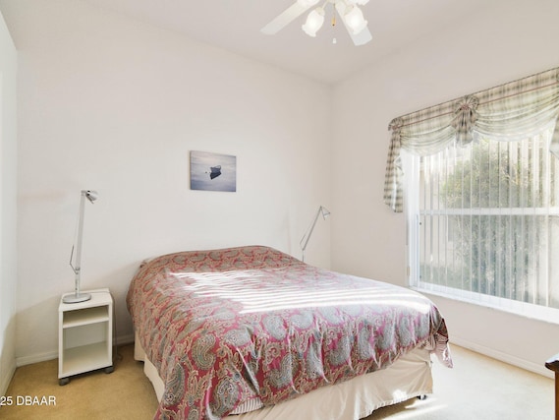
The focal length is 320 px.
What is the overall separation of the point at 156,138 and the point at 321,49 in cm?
190

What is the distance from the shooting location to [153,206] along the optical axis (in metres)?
2.97

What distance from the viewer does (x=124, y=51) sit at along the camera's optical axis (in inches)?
112

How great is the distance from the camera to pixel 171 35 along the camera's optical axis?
3.07 metres

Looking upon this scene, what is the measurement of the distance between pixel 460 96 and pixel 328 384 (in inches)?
103

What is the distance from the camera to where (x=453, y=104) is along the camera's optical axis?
277cm

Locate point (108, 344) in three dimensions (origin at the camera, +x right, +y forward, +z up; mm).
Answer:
(-1227, 2322, -969)

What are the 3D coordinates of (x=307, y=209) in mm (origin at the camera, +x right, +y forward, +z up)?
(365, 3987, 12)

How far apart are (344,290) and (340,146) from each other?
2.44 m

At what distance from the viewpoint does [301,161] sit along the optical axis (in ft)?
12.9

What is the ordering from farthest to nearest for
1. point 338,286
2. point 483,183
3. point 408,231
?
1. point 408,231
2. point 483,183
3. point 338,286

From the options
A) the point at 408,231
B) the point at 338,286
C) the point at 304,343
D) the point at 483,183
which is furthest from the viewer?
the point at 408,231

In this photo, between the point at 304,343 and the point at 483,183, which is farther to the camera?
the point at 483,183

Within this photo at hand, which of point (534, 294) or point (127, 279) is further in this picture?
point (127, 279)

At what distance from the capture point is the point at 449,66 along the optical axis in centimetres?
284

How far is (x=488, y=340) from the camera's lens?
255 cm

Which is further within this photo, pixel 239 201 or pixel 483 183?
pixel 239 201

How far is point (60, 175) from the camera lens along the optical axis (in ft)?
8.48

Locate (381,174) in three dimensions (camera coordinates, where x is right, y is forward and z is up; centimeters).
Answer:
(115, 352, 40)

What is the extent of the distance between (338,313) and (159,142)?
230 centimetres

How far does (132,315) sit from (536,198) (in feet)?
10.6

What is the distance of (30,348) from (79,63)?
2.28m

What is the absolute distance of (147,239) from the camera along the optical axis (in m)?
2.93
